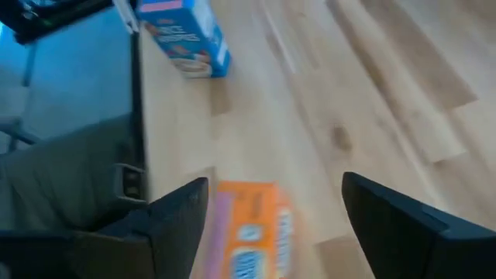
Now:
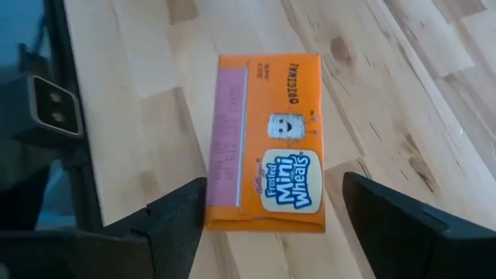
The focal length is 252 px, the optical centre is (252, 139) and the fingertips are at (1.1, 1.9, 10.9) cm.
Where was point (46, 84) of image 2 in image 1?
[128, 169]
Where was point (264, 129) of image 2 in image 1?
[237, 234]
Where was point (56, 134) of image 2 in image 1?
[130, 202]
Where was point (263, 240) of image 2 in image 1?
out of view
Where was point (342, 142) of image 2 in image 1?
[336, 219]
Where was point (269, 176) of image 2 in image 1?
[236, 263]
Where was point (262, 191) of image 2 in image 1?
[232, 271]
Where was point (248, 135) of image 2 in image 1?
[225, 236]
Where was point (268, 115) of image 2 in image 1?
[241, 225]
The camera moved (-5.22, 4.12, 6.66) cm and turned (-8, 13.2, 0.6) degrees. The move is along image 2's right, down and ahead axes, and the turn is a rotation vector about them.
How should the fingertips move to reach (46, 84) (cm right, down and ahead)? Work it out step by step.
In image 1: (128, 169)
Lens distortion: small
Corrected for the turn = (128, 169) rotated by (8, -13.2, -0.6) degrees = (47, 137)
Shift in y = 137 - 84 = 53 px
Pixels from centre = 137 - 139 = -2 px
Depth = (focal length · move down - pixels from centre · move ahead) / shift = (252 · 4.12 - (-2) · 6.66) / 53 = (1038.24 - (-13.32)) / 53 = 1051.56 / 53 = 19.8 cm
Right of the camera ≈ -16.4 cm
Down from the camera ≈ -4.3 cm
Offset = (right, down, depth) - fingertips = (-16.4, -4.3, 19.8) - (1.1, 1.9, 10.9) = (-17.5, -6.2, 8.9) cm
If I closed now, would that point be between the fingertips? no
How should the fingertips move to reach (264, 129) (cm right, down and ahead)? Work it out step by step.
In image 1: (237, 234)
Lens distortion: small
Corrected for the turn = (237, 234) rotated by (8, -13.2, -0.6) degrees = (180, 199)
Shift in x = 180 - 264 = -84 px
Pixels from centre = 180 - 252 = -72 px
Depth = (focal length · move right - pixels from centre · move ahead) / shift = (252 · (-5.22) - (-72) · 6.66) / (-84) = (-1315.44 - (-479.52)) / (-84) = -835.92 / (-84) = 10.0 cm
Right of the camera = (x - centre x) · depth / focal length = (264 - 252) · 10.0 / 252 = 0.5 cm
Down from the camera = (y - centre y) · depth / focal length = (129 - 139) · 10.0 / 252 = -0.4 cm
Offset = (right, down, depth) - fingertips = (0.5, -0.4, 10.0) - (1.1, 1.9, 10.9) = (-0.6, -2.3, -0.9) cm
If I closed now, would that point be between the fingertips? no
